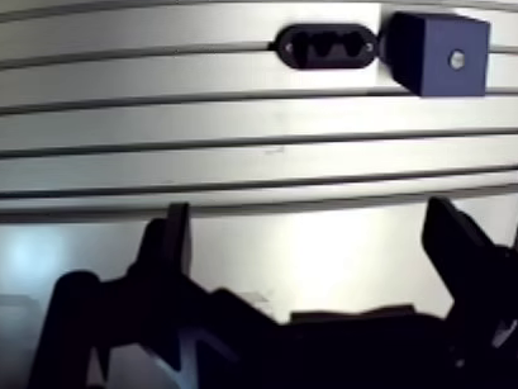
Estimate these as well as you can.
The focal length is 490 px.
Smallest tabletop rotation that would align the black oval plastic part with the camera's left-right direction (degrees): 1
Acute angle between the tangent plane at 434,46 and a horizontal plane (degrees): 3
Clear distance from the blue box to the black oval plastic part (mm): 10
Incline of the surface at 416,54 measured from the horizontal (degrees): 84
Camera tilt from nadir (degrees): 26
